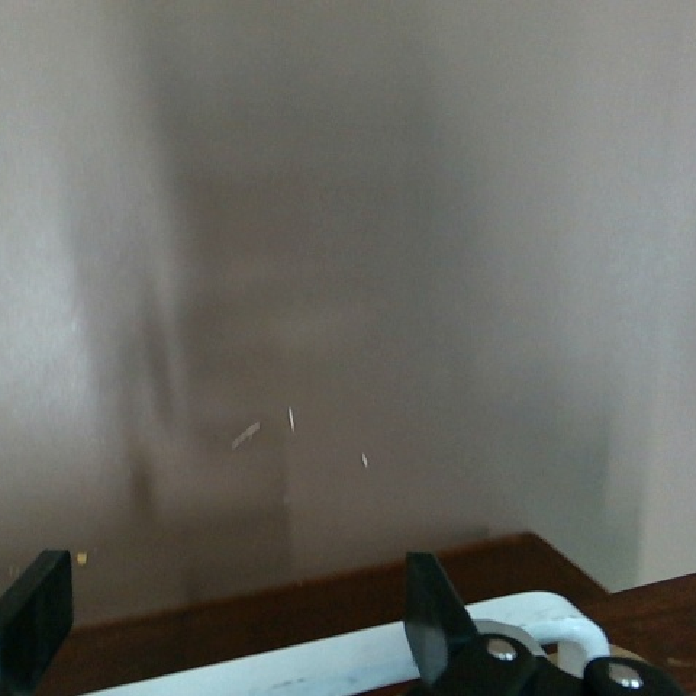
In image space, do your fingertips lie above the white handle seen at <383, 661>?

Yes.

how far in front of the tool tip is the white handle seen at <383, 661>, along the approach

1.4 cm.

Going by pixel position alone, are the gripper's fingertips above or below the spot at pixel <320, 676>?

Above.

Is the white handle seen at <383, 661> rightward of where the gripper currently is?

Yes.

